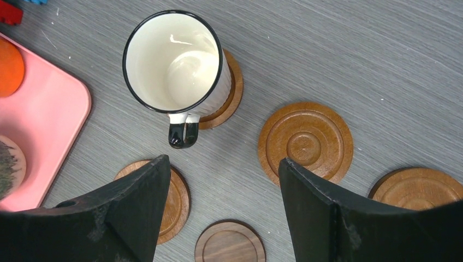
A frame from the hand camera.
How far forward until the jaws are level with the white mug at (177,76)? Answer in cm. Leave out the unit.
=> 15.9
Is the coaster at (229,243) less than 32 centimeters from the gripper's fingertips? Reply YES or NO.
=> YES
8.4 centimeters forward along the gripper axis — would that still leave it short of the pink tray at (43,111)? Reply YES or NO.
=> YES
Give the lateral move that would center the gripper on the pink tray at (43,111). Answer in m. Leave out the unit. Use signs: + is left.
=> +0.255
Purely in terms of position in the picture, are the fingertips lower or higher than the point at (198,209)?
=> higher
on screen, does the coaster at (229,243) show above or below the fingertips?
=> below
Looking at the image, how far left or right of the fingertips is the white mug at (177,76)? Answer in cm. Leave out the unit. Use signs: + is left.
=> +5.9
